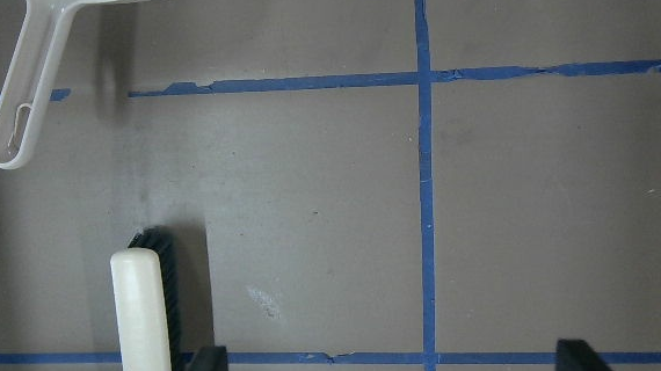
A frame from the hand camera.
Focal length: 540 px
To get the brush handle located at (135, 266) sliding away from the dustpan handle located at (27, 88), which side of it do I hit, left or right, camera view? left
If we keep only the pixel columns to the left of the dustpan handle located at (27, 88)'s center, is the brush handle located at (135, 266)'s center kept? no
